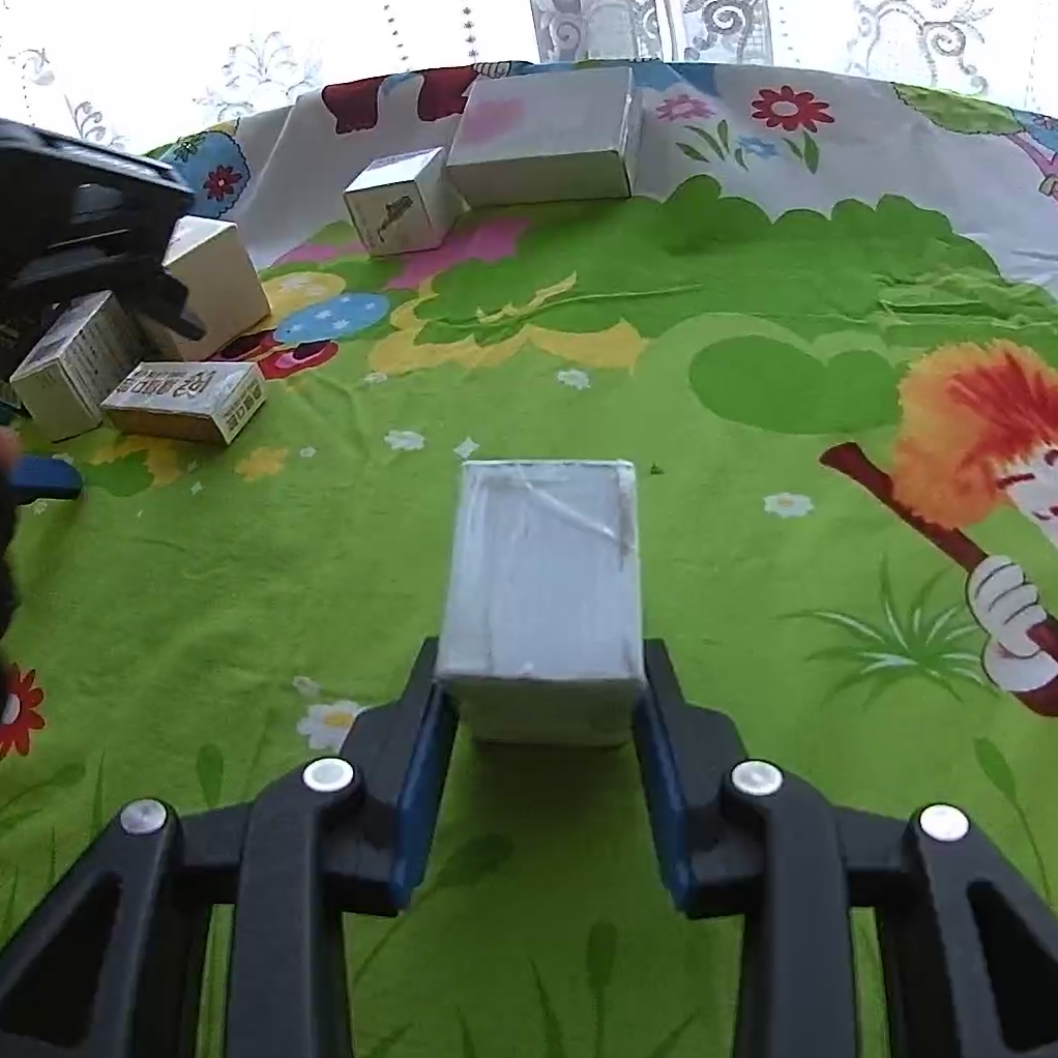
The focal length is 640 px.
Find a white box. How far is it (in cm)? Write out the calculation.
Location: (538, 642)
Endpoints: (446, 603), (640, 603)
Size in pixels = 640 - 446 = 194 px
Real size ~ 3.0 cm
Distance = focal length * real size / size in pixels = 640 * 3.0 / 194 = 9.9 cm
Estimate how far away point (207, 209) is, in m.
0.345
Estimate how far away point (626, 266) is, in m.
0.245
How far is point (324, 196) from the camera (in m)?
0.334
